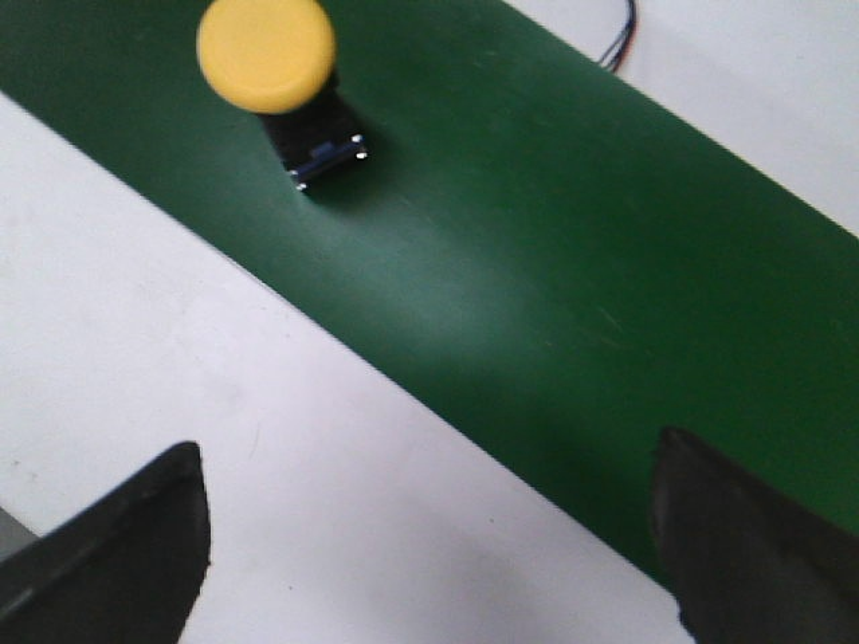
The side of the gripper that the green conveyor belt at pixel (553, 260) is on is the right.
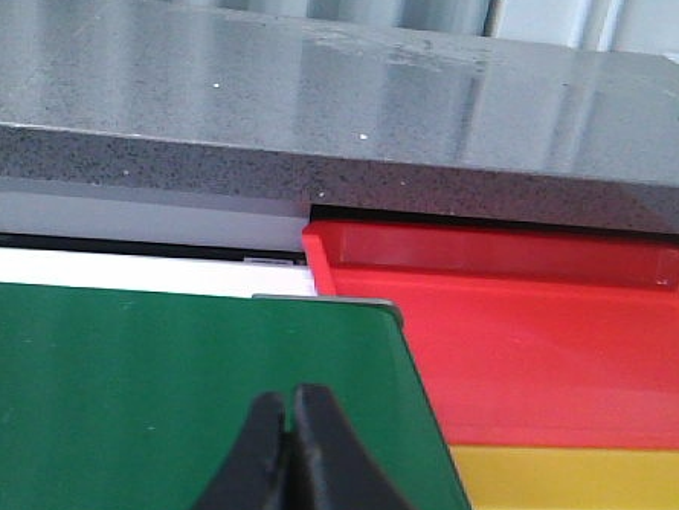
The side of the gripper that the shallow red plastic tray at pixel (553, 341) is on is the right.
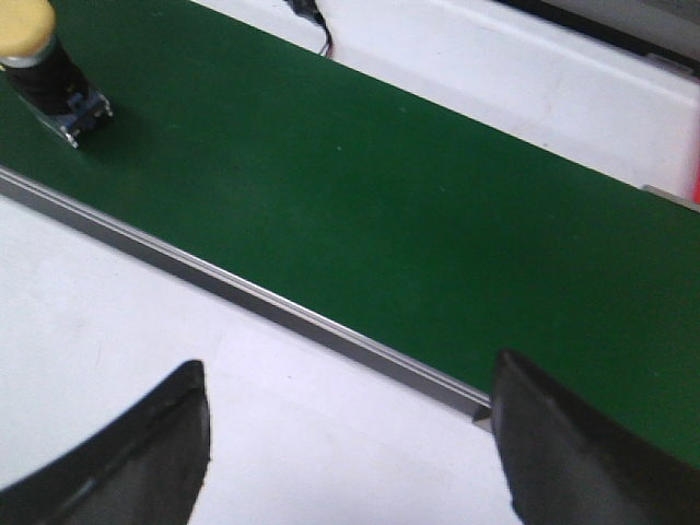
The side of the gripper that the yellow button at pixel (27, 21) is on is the left.
